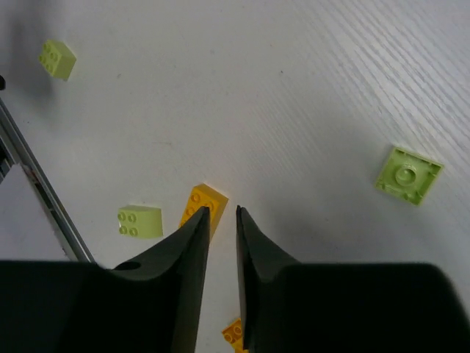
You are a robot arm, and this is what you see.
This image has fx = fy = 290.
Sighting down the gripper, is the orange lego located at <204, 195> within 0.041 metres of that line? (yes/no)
no

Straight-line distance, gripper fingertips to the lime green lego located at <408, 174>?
My estimate: 0.135 metres.

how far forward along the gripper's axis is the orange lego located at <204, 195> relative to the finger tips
0.079 metres more.

